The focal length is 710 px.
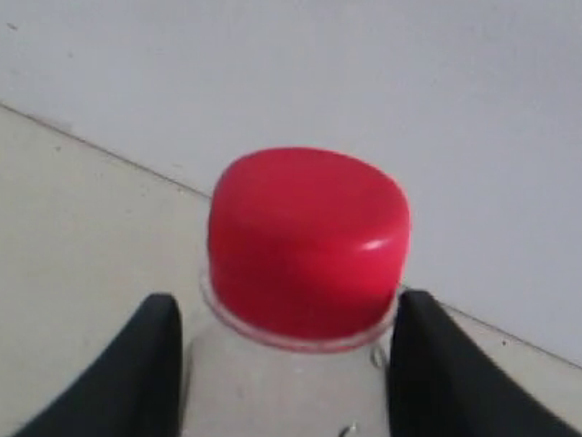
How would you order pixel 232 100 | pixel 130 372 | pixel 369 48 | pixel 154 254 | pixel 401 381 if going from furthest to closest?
pixel 154 254 > pixel 232 100 > pixel 369 48 > pixel 401 381 > pixel 130 372

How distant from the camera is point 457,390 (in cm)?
9.0

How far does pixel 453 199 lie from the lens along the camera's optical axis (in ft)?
0.821

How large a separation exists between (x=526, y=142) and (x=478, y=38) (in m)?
0.042

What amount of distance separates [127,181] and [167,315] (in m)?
0.203

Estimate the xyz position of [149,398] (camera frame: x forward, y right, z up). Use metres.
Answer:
(0.089, -0.017, -0.022)

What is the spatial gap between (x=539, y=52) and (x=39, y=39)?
0.170 metres

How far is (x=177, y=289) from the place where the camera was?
29.4 centimetres

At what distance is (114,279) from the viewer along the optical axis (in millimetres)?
288

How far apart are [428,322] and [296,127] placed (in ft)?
0.491

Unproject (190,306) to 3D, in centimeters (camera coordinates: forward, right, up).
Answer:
(29.2, -4.1, -3.5)

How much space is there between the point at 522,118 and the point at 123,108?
0.147 metres

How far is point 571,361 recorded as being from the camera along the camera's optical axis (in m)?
0.329

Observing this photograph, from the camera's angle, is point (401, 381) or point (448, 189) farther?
point (448, 189)

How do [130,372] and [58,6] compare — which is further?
[58,6]

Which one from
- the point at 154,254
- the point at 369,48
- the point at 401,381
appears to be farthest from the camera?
the point at 154,254

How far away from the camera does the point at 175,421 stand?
0.106 m

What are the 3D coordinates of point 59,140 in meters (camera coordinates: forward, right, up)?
(0.301, -0.098, 0.033)

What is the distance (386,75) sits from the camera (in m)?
0.215

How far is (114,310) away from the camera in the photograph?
28.4 centimetres

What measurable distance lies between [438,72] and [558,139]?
4.2cm

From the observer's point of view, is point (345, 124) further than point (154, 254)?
No

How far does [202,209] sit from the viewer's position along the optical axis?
12.10 inches
